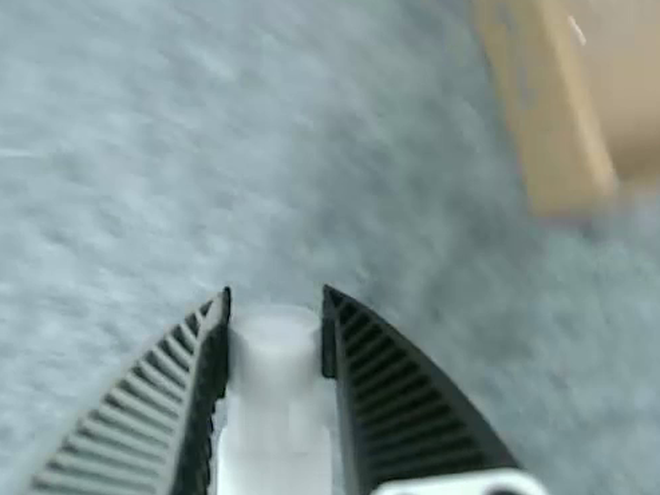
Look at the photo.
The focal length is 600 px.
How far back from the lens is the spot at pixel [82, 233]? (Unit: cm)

21.3 cm.

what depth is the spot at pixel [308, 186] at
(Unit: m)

0.216 m.

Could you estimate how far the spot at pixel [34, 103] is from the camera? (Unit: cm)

21.9 cm.

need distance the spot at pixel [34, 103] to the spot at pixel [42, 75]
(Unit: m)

0.011 m.

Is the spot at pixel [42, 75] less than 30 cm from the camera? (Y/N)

Y.

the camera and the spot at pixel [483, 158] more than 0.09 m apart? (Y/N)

Y.

